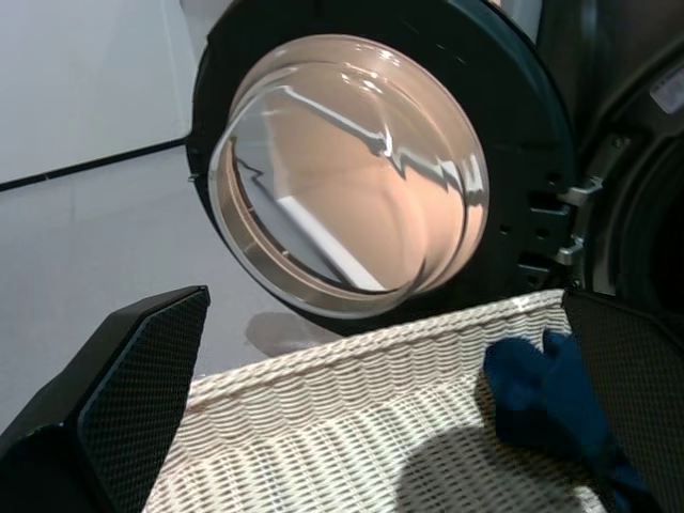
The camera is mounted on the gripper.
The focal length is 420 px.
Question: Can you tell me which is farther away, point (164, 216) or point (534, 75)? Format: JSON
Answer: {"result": "point (164, 216)"}

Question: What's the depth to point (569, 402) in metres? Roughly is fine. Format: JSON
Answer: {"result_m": 0.30}

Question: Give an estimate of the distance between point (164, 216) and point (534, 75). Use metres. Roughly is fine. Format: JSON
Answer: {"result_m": 1.10}

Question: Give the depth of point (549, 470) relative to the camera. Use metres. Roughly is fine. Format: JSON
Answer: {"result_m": 0.30}

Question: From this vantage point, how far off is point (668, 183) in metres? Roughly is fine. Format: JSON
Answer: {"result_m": 0.31}

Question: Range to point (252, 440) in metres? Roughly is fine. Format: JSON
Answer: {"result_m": 0.28}

